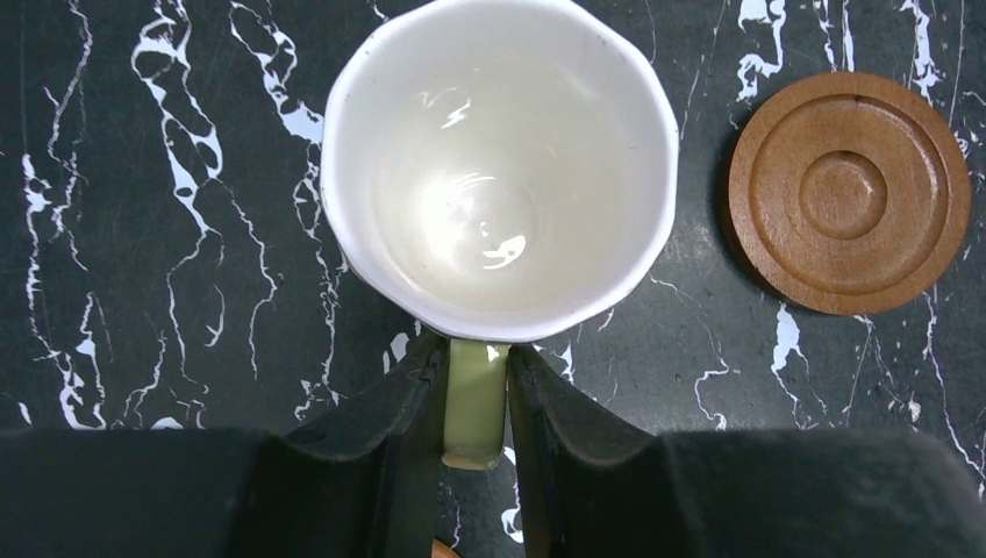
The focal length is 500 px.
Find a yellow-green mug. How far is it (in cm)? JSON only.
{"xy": [501, 140], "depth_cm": 13.8}
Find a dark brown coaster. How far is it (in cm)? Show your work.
Pixel: (850, 197)
Edges: (849, 73), (849, 314)
Span in the image = 314 - 73 = 241 px
Real span ≈ 10.8 cm
Depth = focal length · real span / span in the image = 500 · 10.8 / 241 = 22.4 cm
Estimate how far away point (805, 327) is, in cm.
23.0
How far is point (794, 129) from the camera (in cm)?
22.4
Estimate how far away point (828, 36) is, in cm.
23.5
